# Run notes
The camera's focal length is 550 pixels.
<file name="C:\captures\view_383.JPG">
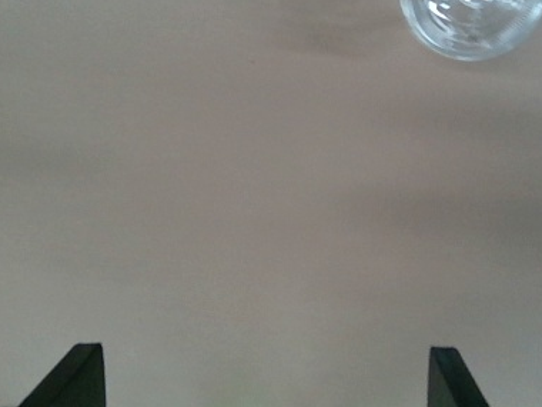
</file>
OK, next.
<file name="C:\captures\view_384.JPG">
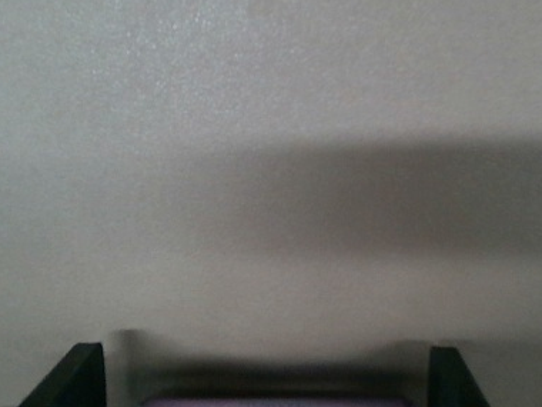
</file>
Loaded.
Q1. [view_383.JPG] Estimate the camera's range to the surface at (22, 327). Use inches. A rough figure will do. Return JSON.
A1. {"answer_in": 26}

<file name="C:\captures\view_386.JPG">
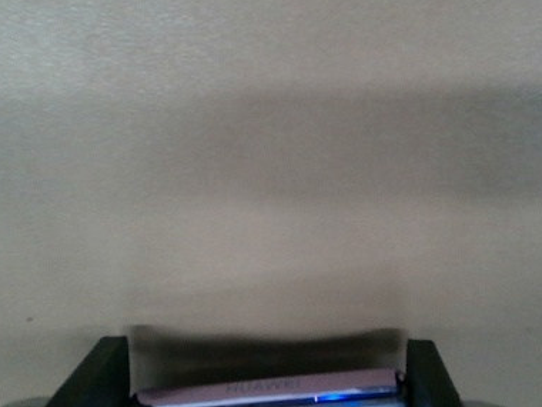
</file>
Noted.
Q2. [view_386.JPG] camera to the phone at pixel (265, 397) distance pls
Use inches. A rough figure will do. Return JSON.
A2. {"answer_in": 5}

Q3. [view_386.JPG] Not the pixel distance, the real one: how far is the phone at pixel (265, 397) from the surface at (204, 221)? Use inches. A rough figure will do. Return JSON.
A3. {"answer_in": 2}

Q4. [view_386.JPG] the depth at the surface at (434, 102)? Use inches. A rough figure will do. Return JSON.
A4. {"answer_in": 6}

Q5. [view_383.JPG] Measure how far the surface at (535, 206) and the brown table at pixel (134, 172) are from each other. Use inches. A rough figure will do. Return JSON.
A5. {"answer_in": 16}

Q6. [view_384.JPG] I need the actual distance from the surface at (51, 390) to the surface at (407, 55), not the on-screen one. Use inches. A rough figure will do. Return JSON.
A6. {"answer_in": 5}

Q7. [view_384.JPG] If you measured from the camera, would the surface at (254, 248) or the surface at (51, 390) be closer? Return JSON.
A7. {"answer": "surface at (51, 390)"}

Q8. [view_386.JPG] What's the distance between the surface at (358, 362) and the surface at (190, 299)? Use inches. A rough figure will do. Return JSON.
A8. {"answer_in": 2}

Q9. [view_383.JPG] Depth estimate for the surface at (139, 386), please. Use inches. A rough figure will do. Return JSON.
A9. {"answer_in": 27}

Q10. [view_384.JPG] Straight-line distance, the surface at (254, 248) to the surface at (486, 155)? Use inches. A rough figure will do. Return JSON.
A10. {"answer_in": 3}

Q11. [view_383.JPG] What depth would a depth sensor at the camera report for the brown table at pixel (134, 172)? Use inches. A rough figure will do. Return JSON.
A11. {"answer_in": 22}

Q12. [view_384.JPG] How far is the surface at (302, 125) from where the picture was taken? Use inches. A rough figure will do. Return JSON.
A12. {"answer_in": 6}

